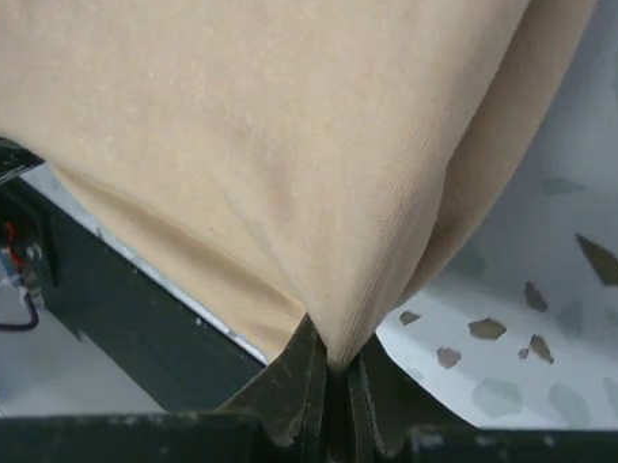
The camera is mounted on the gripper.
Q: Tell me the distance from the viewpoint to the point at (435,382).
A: around 0.203 metres
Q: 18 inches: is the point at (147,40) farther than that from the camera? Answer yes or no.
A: no
